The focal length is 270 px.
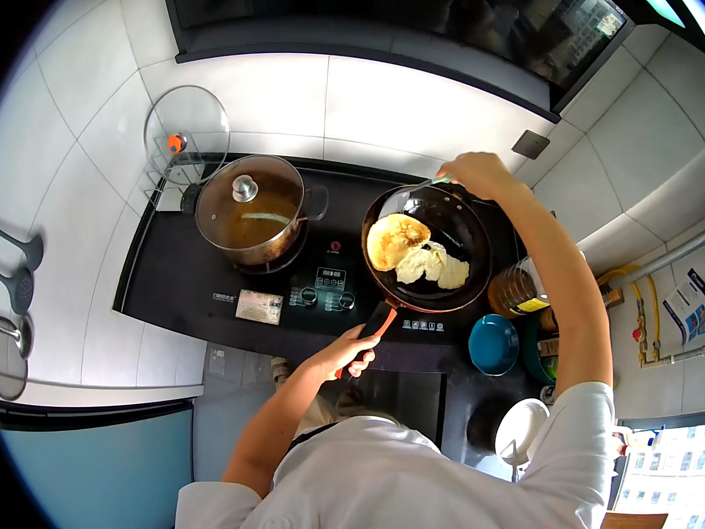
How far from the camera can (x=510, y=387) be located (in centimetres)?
63.9

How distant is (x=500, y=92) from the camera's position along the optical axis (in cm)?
41.9

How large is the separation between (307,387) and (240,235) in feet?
1.289

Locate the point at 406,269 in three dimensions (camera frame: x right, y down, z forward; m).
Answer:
(0.129, 0.011, 0.635)

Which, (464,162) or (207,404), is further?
(207,404)

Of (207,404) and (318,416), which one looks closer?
(318,416)

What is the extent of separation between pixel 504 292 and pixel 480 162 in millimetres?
432

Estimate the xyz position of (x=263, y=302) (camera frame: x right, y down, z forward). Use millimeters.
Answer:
(-235, 97, 675)

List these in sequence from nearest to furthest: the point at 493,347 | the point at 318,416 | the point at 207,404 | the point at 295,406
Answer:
the point at 295,406
the point at 318,416
the point at 493,347
the point at 207,404

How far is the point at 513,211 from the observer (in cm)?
31.5

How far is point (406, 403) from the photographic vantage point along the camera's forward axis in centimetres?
104.6

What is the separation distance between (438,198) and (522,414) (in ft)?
2.069

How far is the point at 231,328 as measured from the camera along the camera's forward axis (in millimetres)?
650

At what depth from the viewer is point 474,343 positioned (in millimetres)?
648

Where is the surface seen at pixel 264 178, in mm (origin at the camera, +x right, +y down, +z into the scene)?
(-219, -209, 612)

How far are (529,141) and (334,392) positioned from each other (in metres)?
1.556

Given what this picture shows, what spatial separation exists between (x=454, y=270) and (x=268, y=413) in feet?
1.734

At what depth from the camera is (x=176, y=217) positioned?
792mm

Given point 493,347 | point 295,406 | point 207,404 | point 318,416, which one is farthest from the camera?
point 207,404

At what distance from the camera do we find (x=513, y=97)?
419 millimetres

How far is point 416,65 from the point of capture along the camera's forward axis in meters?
0.421

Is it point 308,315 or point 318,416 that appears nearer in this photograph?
point 318,416

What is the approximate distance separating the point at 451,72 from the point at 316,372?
0.613 metres
